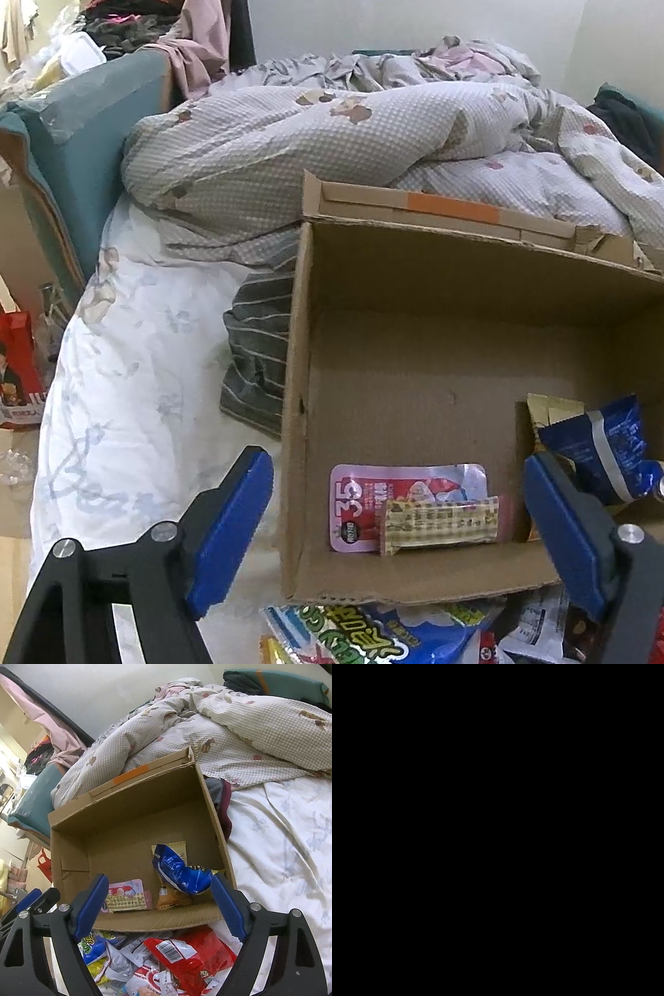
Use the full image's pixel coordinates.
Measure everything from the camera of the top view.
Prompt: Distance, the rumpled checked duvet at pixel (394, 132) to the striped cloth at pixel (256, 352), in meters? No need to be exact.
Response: 0.28

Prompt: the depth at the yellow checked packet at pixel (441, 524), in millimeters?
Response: 216

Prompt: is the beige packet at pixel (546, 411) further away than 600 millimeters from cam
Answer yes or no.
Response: No.

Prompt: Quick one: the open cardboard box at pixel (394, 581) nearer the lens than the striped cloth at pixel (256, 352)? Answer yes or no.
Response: Yes.

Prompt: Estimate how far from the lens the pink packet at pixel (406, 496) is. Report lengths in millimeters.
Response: 236

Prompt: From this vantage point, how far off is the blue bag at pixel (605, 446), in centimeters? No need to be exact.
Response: 19

